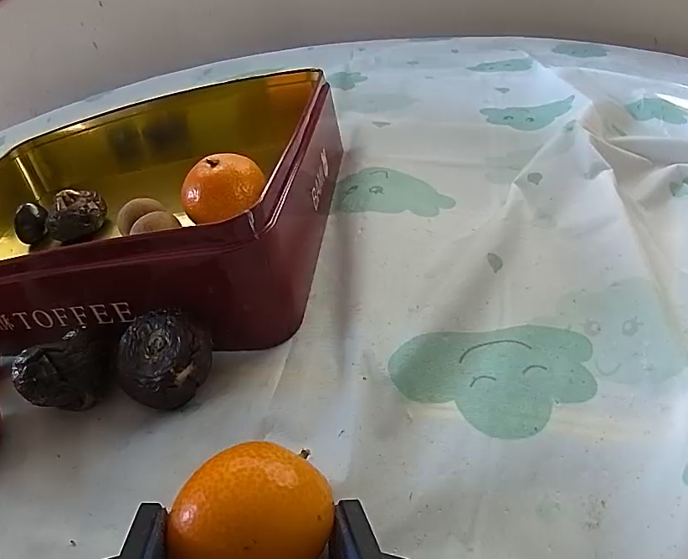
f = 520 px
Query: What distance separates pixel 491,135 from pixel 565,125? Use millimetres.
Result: About 51 mm.
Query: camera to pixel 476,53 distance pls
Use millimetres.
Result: About 458 mm.
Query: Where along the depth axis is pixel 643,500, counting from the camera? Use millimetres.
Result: About 112 mm.
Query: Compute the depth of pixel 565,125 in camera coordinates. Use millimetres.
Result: About 257 mm.
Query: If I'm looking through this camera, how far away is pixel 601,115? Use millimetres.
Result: About 271 mm.
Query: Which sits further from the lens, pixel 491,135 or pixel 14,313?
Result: Pixel 491,135.
